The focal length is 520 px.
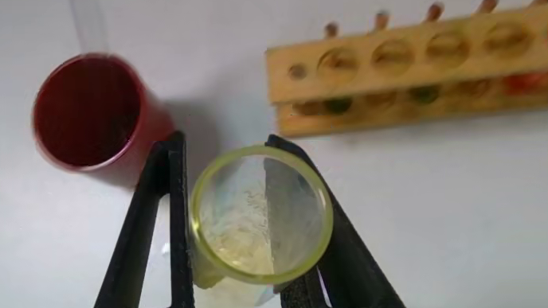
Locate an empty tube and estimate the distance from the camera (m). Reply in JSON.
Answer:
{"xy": [84, 1], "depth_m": 0.289}

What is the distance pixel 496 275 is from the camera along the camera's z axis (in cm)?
35.9

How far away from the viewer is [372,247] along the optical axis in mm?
373

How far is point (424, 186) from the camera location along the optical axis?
1.247ft

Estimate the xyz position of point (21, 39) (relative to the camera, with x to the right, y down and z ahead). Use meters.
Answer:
(-0.237, -0.109, 0.454)

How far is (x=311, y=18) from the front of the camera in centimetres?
42.2

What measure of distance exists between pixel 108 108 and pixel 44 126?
0.226 ft

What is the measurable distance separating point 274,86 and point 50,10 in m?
0.27

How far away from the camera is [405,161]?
38.6cm

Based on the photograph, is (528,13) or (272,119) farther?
(272,119)

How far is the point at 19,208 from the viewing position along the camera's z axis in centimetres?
40.9

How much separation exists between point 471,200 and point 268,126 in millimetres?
150

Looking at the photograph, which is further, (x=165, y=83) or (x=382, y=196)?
(x=165, y=83)

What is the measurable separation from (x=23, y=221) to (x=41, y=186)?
33mm

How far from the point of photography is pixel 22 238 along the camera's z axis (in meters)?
0.40

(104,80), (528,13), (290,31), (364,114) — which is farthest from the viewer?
(290,31)

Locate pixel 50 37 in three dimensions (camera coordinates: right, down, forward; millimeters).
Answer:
(-206, -108, 450)

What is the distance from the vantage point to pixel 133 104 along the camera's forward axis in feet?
1.31
